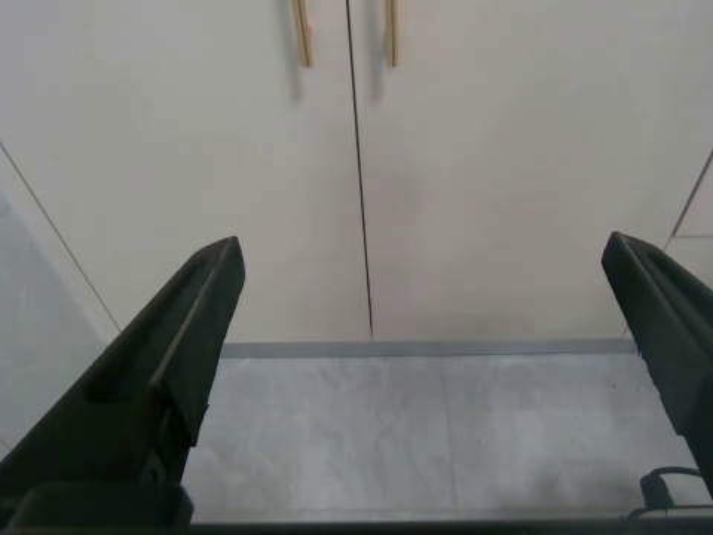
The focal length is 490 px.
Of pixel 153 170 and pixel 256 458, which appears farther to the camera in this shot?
pixel 256 458

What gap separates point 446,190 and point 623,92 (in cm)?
21.8

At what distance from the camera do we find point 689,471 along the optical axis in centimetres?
68.9

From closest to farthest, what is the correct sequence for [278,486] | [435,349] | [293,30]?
[293,30] → [278,486] → [435,349]

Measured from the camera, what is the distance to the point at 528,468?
0.724 metres

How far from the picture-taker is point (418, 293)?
0.716 m

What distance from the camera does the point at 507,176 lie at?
1.874ft

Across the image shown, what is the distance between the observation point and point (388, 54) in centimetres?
46.1

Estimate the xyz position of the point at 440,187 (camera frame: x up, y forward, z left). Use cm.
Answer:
(9.7, 58.6, -10.3)

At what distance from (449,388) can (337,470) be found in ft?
0.764

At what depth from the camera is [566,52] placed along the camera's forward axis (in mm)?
468

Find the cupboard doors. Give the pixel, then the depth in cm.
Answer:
(367, 146), 55.0 cm

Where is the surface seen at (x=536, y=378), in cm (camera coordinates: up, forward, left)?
(-19.7, 83.4, -32.1)

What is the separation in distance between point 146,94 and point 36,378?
42.5cm

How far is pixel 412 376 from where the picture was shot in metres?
0.854

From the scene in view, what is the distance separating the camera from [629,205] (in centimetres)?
59.4

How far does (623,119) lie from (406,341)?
45.5 centimetres

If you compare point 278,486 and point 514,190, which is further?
point 278,486
